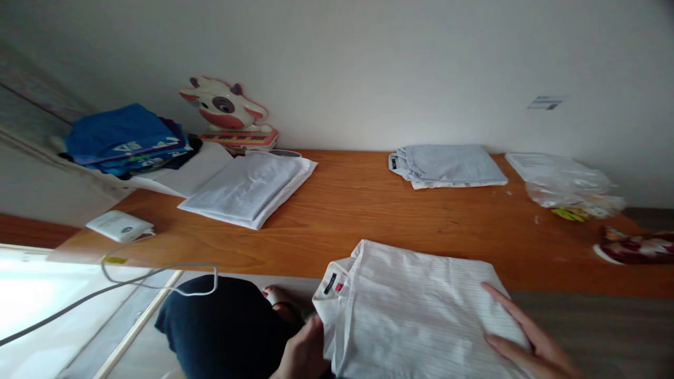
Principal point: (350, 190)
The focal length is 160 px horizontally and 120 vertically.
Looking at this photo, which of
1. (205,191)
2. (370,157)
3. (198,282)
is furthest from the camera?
(370,157)

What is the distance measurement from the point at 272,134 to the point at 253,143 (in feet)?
0.294

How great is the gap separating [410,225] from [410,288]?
0.189m

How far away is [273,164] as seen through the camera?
1.854 feet

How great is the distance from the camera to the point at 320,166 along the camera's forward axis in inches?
24.72

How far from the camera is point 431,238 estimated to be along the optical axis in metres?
0.425

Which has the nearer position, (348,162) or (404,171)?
(404,171)

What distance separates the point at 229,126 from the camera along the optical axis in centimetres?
58.0

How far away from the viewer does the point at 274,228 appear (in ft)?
1.458

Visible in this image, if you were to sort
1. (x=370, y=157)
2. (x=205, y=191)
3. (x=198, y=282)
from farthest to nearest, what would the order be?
1. (x=370, y=157)
2. (x=205, y=191)
3. (x=198, y=282)

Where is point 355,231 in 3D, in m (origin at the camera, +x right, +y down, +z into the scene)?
(0.014, 0.145, 0.434)

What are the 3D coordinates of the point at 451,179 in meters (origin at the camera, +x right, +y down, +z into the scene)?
(0.328, -0.046, 0.527)

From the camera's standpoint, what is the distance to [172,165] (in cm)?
44.3

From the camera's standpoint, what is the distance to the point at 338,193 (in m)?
0.528

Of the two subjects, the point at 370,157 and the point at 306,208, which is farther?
the point at 370,157

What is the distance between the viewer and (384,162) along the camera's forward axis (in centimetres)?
65.0

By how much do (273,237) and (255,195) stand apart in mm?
180

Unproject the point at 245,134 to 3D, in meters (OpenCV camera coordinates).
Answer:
(-0.385, -0.277, 0.605)

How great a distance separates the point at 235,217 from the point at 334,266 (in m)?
0.320

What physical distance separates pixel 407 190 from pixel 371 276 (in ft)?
1.145

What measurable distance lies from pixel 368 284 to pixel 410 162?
504mm

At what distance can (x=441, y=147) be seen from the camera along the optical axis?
63.4 cm

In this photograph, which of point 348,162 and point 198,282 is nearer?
point 198,282
